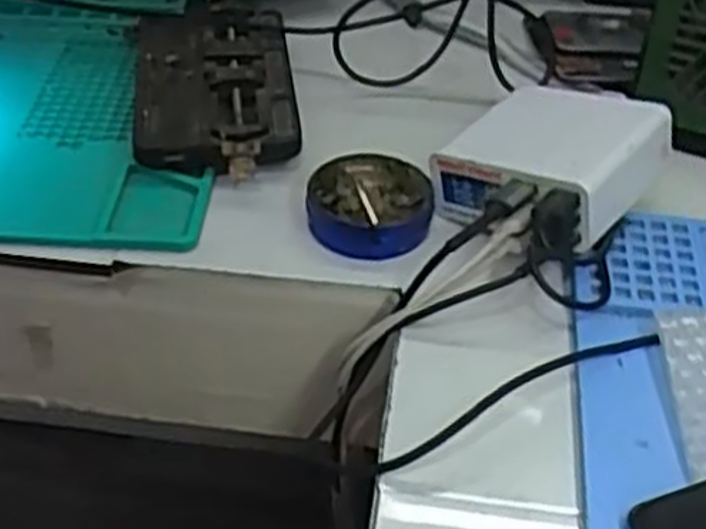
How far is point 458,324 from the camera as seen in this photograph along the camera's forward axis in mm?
455

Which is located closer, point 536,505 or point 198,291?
point 536,505

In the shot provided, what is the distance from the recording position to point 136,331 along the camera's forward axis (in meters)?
0.50

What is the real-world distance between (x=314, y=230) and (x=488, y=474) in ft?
0.51

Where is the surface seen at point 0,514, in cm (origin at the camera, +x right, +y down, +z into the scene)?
(-43.3, 30.6, 124.7)

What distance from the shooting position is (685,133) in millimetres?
552

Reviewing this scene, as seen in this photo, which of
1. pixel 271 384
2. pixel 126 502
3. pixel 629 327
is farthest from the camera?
pixel 126 502

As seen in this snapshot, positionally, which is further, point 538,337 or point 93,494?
point 93,494

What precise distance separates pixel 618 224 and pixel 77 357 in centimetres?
27.8

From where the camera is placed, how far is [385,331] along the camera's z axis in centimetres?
45.0

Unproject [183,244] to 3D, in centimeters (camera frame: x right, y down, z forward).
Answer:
(-8.0, -0.9, 47.7)

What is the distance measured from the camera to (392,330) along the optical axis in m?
0.45

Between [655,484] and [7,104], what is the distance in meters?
0.40

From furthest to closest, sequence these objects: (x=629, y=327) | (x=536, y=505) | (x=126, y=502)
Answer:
1. (x=126, y=502)
2. (x=629, y=327)
3. (x=536, y=505)

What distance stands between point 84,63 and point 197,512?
2.557ft

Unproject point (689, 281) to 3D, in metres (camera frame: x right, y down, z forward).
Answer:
(0.156, 0.008, 0.470)

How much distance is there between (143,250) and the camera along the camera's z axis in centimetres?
47.5

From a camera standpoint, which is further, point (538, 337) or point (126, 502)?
point (126, 502)

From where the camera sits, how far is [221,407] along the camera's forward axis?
1.744 feet

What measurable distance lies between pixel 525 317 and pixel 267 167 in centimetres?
16.2

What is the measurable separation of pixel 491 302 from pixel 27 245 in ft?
0.72

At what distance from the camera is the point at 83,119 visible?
0.56 meters

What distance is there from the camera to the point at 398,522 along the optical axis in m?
0.37
